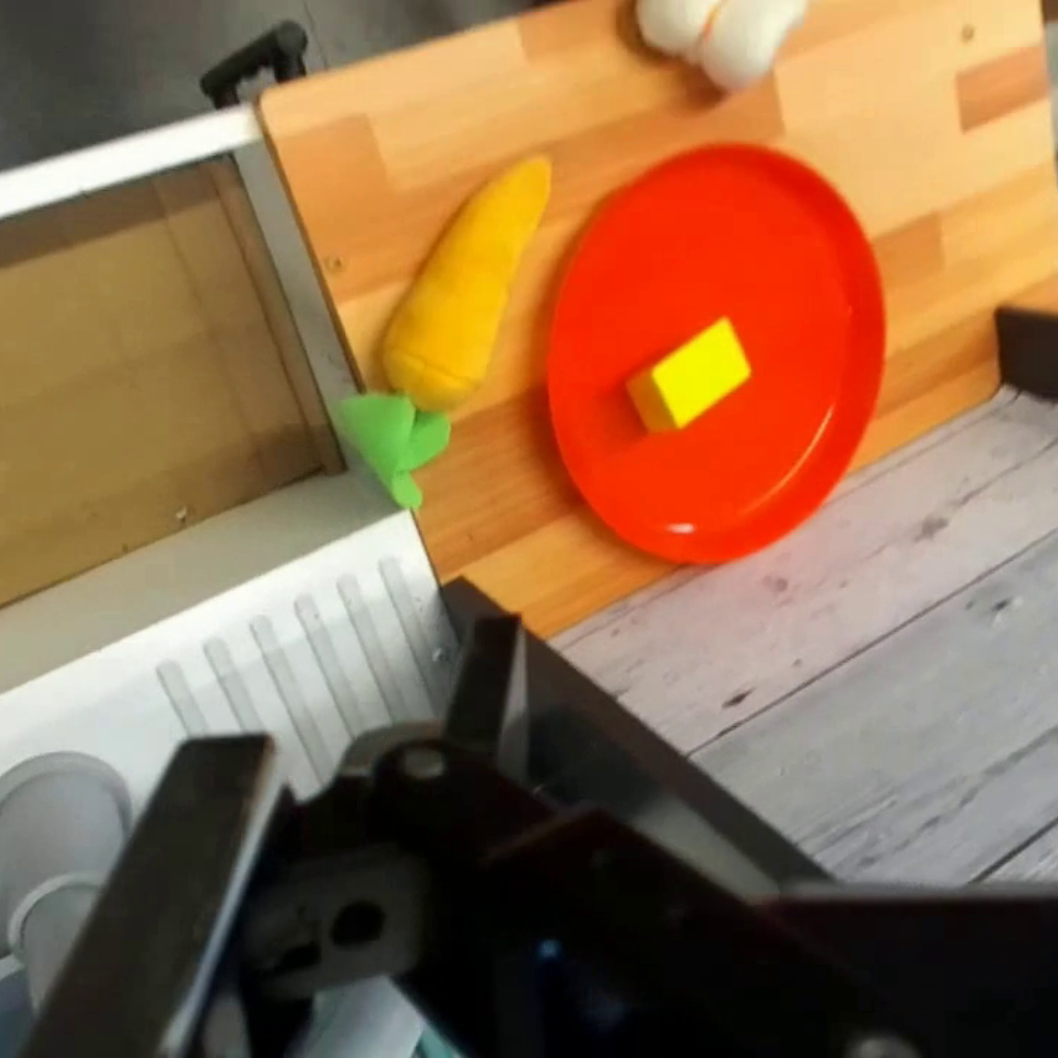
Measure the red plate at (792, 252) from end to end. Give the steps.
Actual span ≈ 18.1 cm
Edges: (714, 144), (714, 563)
Span in pixels = 563 - 144 = 419 px
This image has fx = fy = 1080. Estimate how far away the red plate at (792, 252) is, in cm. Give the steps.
Distance from the camera = focal length · actual span / span in pixels = 1080 · 18.1 / 419 = 46.7 cm
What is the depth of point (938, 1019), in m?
0.076
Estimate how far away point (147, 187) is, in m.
0.440
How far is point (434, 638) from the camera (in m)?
0.454
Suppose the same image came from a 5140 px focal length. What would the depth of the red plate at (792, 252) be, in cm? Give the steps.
Distance from the camera = focal length · actual span / span in pixels = 5140 · 18.1 / 419 = 222.0 cm
